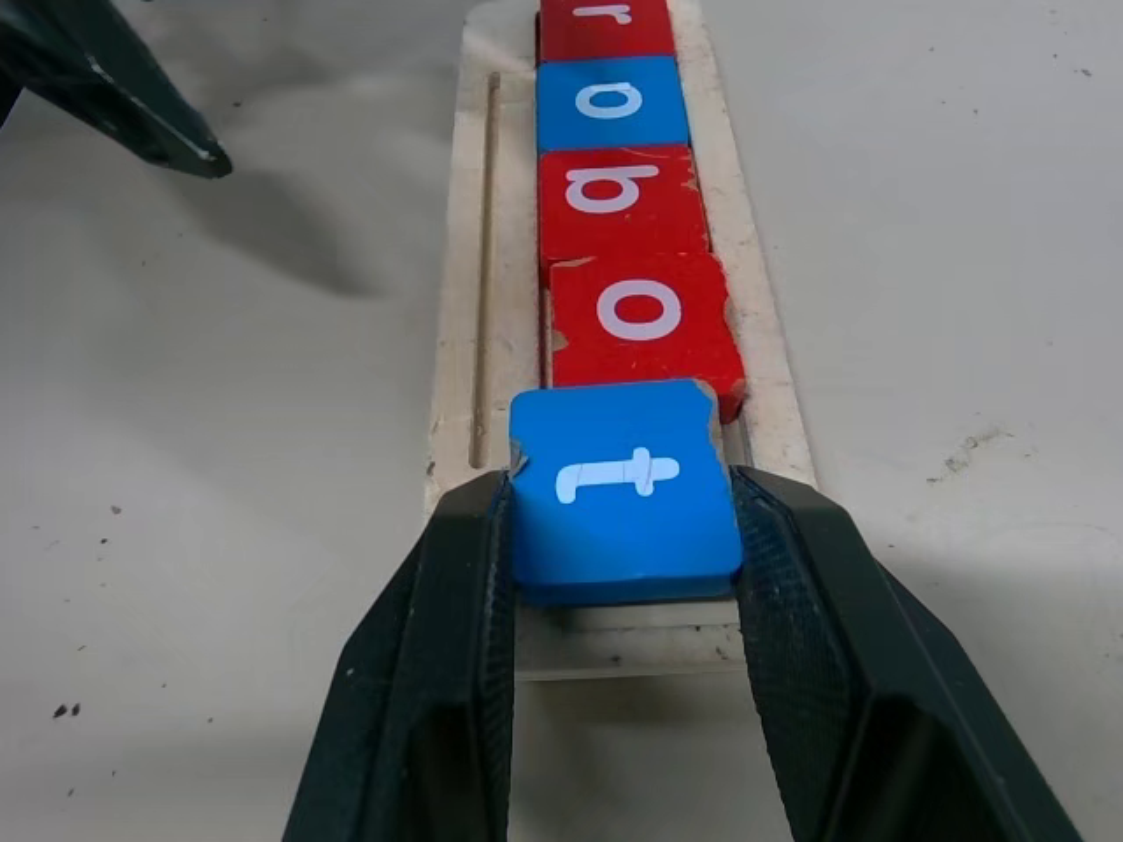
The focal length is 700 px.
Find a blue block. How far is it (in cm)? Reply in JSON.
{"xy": [625, 518], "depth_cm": 8.9}
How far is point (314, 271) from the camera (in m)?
0.136
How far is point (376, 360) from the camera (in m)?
0.122
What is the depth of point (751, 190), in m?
0.143
